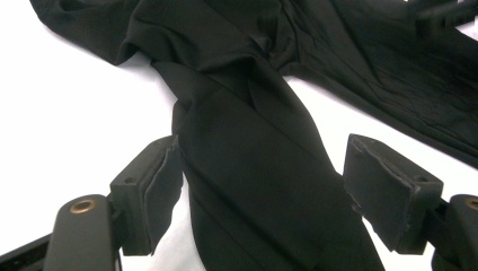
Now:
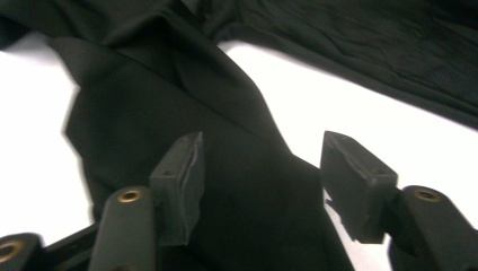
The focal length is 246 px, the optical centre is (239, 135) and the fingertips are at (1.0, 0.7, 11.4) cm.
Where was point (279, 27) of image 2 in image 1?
[329, 71]
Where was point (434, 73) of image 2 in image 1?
[456, 124]
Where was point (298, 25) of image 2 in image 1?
[343, 71]
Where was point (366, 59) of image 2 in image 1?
[398, 106]
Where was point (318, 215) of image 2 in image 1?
[351, 222]
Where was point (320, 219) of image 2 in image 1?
[355, 227]
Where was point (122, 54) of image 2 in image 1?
[214, 80]
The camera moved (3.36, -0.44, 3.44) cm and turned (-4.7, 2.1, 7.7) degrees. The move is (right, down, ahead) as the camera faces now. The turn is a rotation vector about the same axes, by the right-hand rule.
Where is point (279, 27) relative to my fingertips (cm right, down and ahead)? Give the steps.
Same point in image 1: (329, 71)
Lens distortion: small
Corrected for the turn = (329, 71) rotated by (4.7, -2.1, -7.7) degrees = (310, 39)
Disparity in x = 310 - 279 = 31 px
Pixels from centre = 310 - 239 = 71 px
Depth = (focal length × move right - pixels from centre × move ahead) / disparity = (246 × 3.36 - 71 × 3.44) / 31 = (826.56 - 244.24) / 31 = 582.32 / 31 = 18.8 cm
Right of the camera = (x - centre x) × depth / focal length = (279 - 239) × 18.8 / 246 = 3.1 cm
Down from the camera = (y - centre y) × depth / focal length = (27 - 135) × 18.8 / 246 = -8.3 cm
Offset = (right, down, depth) - fingertips = (3.1, -8.3, 18.8) - (1.0, 0.7, 11.4) = (2.1, -9.0, 7.4) cm
Is that point where the fingertips would close? no
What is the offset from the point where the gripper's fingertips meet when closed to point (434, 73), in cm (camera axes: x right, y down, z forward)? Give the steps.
Same point in image 1: (456, 124)
Lens distortion: small
Corrected for the turn = (456, 124) rotated by (4.7, -2.1, -7.7) degrees = (438, 76)
Disparity in x = 438 - 434 = 4 px, too small to triangulate
Depth by eye ≈ 18.6 cm
Right of the camera ≈ 15.0 cm
Down from the camera ≈ -4.7 cm
Offset = (right, down, depth) - fingertips = (15.0, -4.7, 18.6) - (1.0, 0.7, 11.4) = (14.0, -5.4, 7.2) cm
Is that point where the fingertips would close? no
